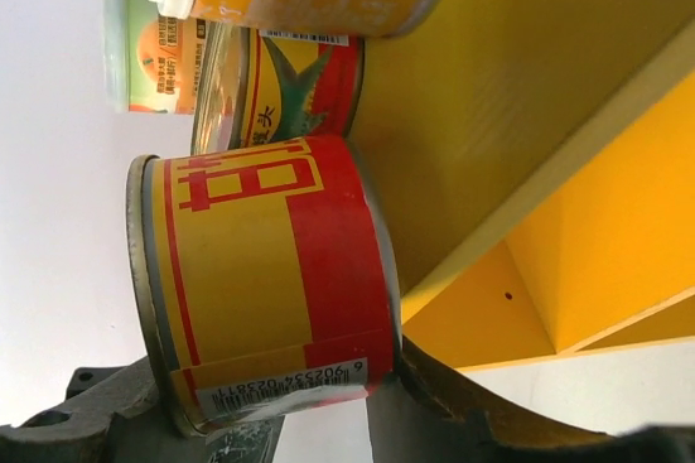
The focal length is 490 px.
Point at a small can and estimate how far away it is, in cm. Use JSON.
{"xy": [264, 278], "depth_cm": 8.9}
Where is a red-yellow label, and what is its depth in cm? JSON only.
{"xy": [304, 78], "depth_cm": 16.7}
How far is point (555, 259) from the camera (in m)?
0.29
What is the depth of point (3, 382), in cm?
63.3
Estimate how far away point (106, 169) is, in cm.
64.1
